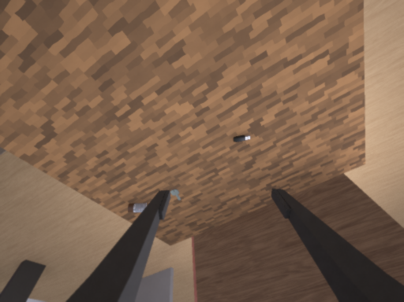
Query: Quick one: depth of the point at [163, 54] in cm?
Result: 30.2 cm
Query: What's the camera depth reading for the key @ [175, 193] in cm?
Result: 51.0 cm
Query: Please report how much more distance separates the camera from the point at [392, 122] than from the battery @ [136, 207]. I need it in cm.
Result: 101.4 cm
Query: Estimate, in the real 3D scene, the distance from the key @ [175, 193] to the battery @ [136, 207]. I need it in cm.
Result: 12.0 cm
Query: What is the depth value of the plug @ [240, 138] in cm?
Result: 40.8 cm
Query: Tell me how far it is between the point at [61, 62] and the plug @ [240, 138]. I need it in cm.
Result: 36.9 cm
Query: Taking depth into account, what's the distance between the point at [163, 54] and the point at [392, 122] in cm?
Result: 211.9 cm
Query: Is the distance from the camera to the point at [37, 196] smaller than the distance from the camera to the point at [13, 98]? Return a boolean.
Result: false
